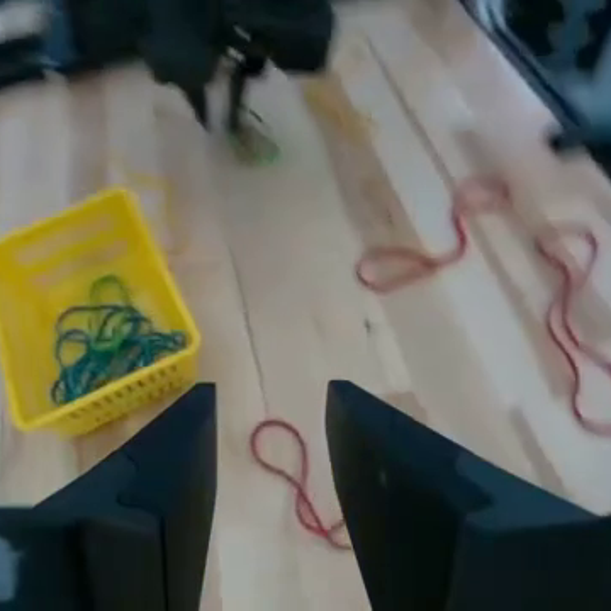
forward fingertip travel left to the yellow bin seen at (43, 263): 11.7 inches
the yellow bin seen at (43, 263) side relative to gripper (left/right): left
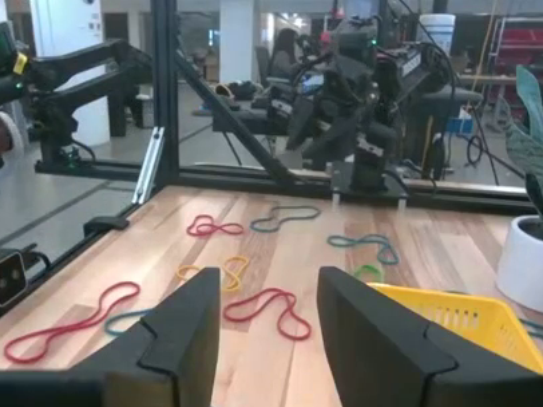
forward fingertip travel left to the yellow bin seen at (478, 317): 7.8 inches
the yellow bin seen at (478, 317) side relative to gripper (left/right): right
